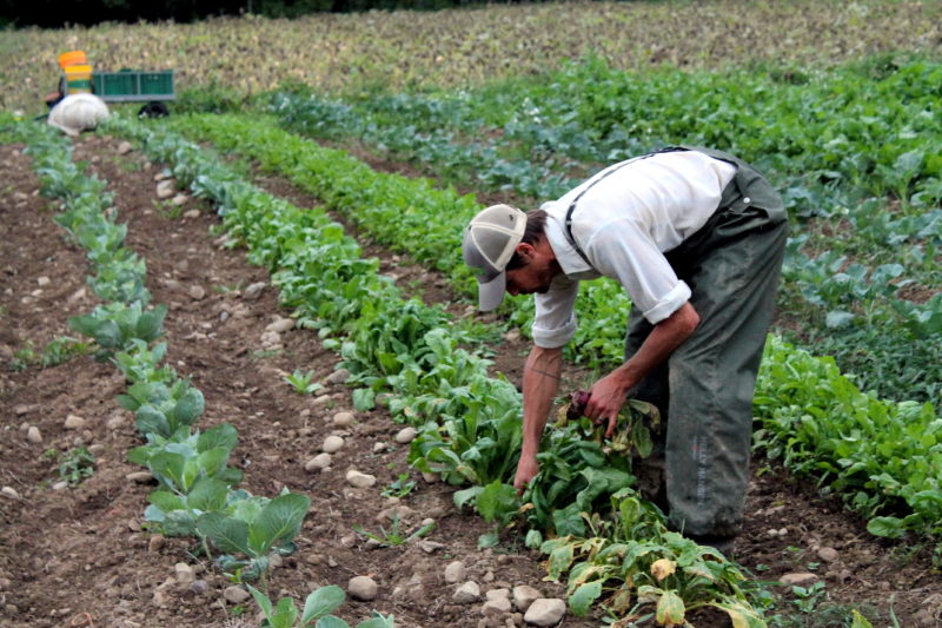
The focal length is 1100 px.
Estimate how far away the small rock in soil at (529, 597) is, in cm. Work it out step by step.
Endpoints: (516, 607), (537, 589)
Real span: about 9.0 cm
Apparent span = sqrt((537 - 516)^2 + (607 - 589)^2) = 28 px
Distance = focal length * real span / apparent span = 1100 * 9.0 / 28 = 353.6 cm
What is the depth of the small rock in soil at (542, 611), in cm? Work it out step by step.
Endpoints: (524, 613), (565, 613)
Real span: about 13.0 cm
Apparent span = 565 - 524 = 41 px
Distance = focal length * real span / apparent span = 1100 * 13.0 / 41 = 348.8 cm
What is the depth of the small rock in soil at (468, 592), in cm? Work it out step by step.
Endpoints: (452, 595), (480, 595)
Real span: about 9.5 cm
Apparent span = 480 - 452 = 28 px
Distance = focal length * real span / apparent span = 1100 * 9.5 / 28 = 373.2 cm
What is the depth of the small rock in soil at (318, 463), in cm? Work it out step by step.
Endpoints: (304, 467), (332, 458)
Real span: about 13.0 cm
Apparent span = sqrt((332 - 304)^2 + (467 - 458)^2) = 29 px
Distance = focal length * real span / apparent span = 1100 * 13.0 / 29 = 493.1 cm
